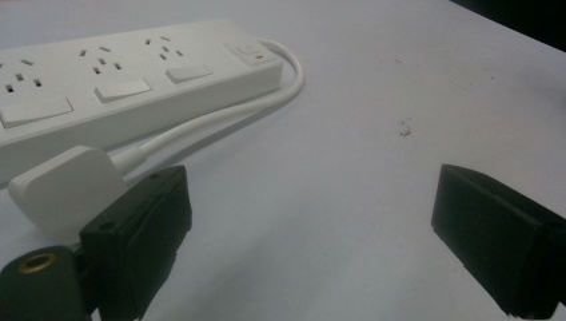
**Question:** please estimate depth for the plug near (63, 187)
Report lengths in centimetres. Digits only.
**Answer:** 12.2

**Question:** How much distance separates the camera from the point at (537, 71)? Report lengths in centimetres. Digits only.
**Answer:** 39.4

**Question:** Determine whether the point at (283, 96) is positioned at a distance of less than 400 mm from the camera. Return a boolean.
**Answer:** true

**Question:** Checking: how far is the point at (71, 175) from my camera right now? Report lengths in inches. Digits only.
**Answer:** 4.9

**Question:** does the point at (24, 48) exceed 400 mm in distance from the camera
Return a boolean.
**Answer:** false

